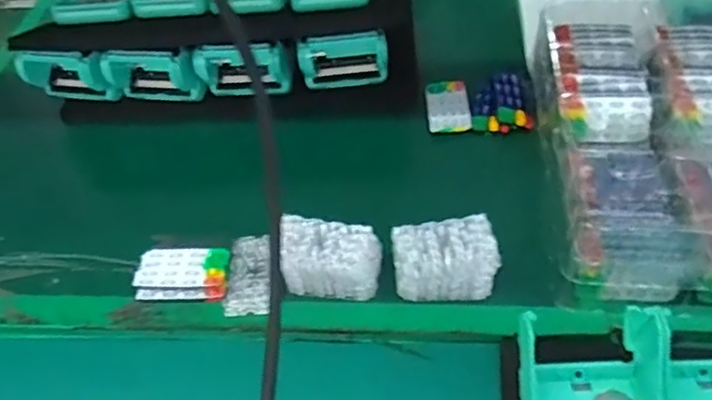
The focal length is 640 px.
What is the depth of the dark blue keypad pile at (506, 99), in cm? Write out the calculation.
Opposite edges: (471, 103), (533, 103)
Physical span ≈ 5.7 cm
Apparent span = 533 − 471 = 62 px
Depth = focal length × physical span ÷ apparent span = 640 × 5.7 ÷ 62 = 58.8 cm
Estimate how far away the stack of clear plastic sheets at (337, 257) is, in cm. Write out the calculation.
Opposite edges: (280, 257), (382, 257)
Physical span ≈ 7.3 cm
Apparent span = 382 − 280 = 102 px
Depth = focal length × physical span ÷ apparent span = 640 × 7.3 ÷ 102 = 45.8 cm
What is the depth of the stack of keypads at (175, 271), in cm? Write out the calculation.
Opposite edges: (134, 274), (227, 274)
Physical span ≈ 7.0 cm
Apparent span = 227 − 134 = 93 px
Depth = focal length × physical span ÷ apparent span = 640 × 7.0 ÷ 93 = 48.2 cm
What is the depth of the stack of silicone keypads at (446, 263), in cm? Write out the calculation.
Opposite edges: (392, 256), (501, 256)
Physical span ≈ 7.6 cm
Apparent span = 501 − 392 = 109 px
Depth = focal length × physical span ÷ apparent span = 640 × 7.6 ÷ 109 = 44.6 cm
